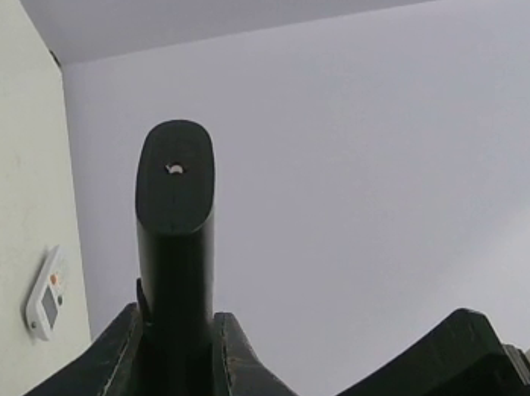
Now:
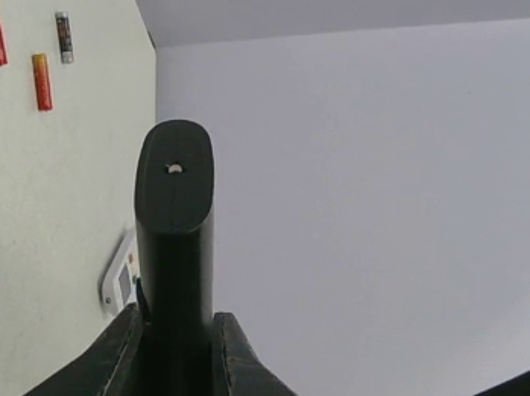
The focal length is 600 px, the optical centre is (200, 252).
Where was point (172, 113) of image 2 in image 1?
[86, 128]
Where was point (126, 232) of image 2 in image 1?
[48, 254]
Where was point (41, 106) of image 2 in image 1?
out of view
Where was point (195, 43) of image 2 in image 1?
[99, 57]
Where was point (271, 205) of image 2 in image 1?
hidden
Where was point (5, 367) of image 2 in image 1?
out of view
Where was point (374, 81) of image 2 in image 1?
[278, 77]
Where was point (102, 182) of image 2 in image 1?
[14, 207]
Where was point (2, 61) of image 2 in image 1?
out of view
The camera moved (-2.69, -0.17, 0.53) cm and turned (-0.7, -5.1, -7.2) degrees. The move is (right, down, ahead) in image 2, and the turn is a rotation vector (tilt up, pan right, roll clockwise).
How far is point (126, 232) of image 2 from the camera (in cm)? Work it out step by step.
Match in image 1: (48, 254)
Lens distortion: small
Corrected for the turn = (48, 254) rotated by (0.7, 5.1, 7.2) degrees = (105, 231)
Disparity in x = 105 - 126 = -21 px
Pixels from centre = 105 - 200 = -95 px
Depth = (focal length × move right - pixels from centre × move ahead) / disparity = (600 × (-2.69) - (-95) × 0.53) / (-21) = (-1614 - (-50.35)) / (-21) = -1563.65 / (-21) = 74.5 cm
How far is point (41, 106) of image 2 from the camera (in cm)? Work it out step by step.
Match in image 1: out of view, so can't triangulate
Estimated depth ≈ 47.2 cm
